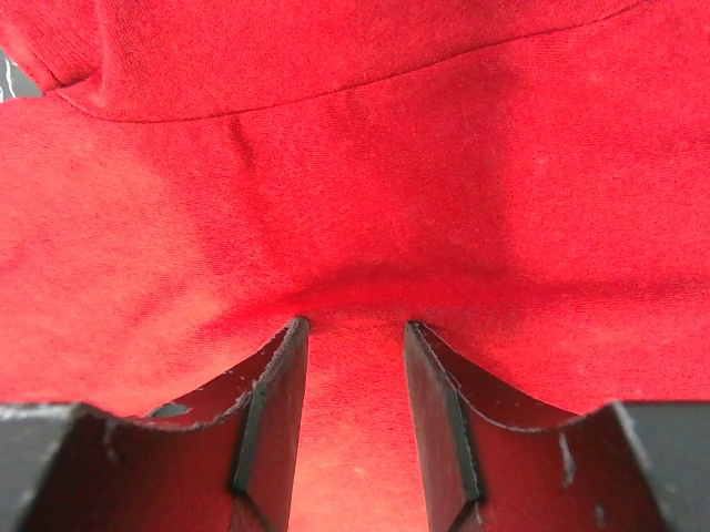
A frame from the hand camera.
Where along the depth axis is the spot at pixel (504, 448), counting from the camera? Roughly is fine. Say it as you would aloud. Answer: Five centimetres.
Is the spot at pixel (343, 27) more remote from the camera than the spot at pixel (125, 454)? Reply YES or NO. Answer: YES.
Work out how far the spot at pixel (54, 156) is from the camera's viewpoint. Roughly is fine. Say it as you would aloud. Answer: Fourteen centimetres.
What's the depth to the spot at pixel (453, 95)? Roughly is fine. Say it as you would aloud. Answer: Twelve centimetres.
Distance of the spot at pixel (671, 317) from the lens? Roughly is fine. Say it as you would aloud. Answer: Thirteen centimetres.
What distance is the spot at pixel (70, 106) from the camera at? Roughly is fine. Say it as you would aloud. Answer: Fourteen centimetres.
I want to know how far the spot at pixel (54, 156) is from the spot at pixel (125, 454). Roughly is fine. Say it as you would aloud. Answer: Fourteen centimetres.
